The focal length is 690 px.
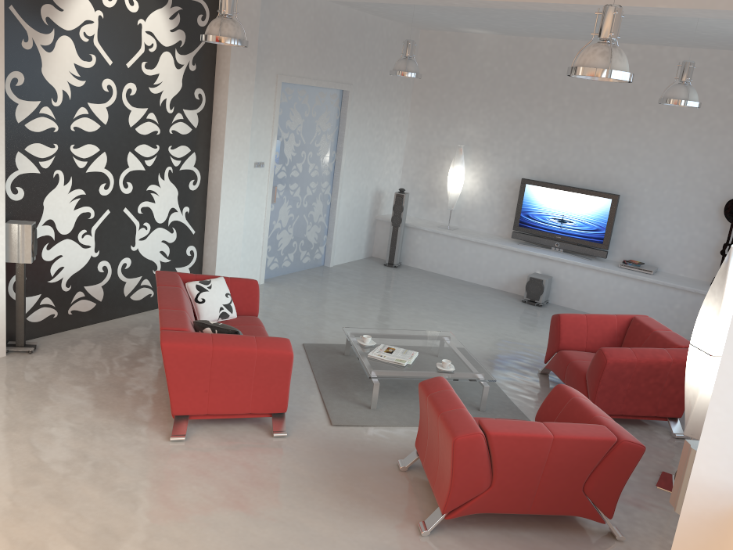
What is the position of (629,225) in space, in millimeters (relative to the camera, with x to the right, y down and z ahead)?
(3556, -667, 9381)

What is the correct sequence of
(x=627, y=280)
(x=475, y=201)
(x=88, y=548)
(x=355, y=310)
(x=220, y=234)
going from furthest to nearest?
(x=475, y=201) → (x=627, y=280) → (x=355, y=310) → (x=220, y=234) → (x=88, y=548)

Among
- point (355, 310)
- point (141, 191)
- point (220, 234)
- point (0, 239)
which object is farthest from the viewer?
point (355, 310)

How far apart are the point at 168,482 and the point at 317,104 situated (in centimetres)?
587

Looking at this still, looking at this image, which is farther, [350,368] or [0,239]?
[350,368]

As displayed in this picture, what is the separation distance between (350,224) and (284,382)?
538 cm

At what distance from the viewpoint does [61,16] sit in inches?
223

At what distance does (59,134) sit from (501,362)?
15.2 feet

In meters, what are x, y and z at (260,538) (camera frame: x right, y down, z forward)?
(-0.59, 1.47, 3.88)

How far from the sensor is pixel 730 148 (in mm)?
8596

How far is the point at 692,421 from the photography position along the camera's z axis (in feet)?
15.8

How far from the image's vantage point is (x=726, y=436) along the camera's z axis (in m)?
2.52

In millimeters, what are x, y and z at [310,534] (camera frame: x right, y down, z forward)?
(-316, 1478, 3964)

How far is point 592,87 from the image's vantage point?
9.35 m

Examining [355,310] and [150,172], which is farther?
[355,310]

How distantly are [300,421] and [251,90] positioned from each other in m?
3.87

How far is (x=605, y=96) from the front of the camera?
929 cm

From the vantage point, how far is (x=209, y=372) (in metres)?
4.81

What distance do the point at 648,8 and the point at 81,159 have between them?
4810 millimetres

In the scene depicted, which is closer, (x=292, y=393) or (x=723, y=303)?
(x=723, y=303)

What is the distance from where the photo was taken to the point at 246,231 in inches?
325

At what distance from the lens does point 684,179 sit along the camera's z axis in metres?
8.92

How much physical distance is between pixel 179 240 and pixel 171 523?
399 cm
